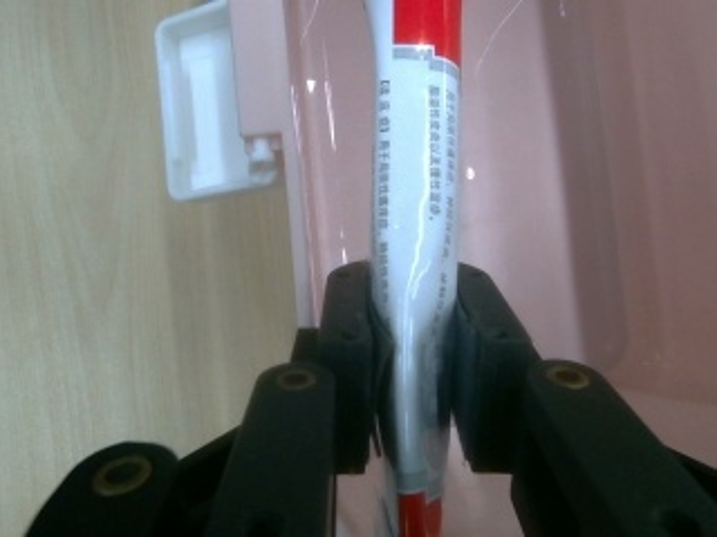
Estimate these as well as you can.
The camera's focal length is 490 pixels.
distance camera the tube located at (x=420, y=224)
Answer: ~7.7 cm
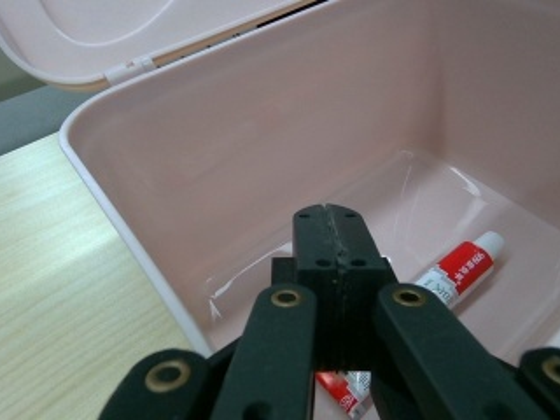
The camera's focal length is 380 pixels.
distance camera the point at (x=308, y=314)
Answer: ~6.7 cm
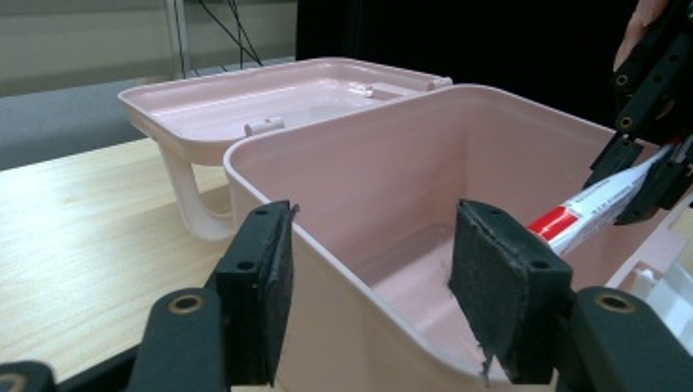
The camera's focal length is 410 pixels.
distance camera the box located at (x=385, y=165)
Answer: ~27.8 cm
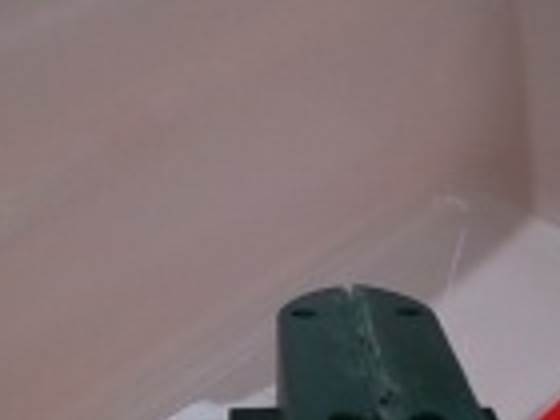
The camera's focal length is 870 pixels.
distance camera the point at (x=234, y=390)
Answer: ~25.5 cm
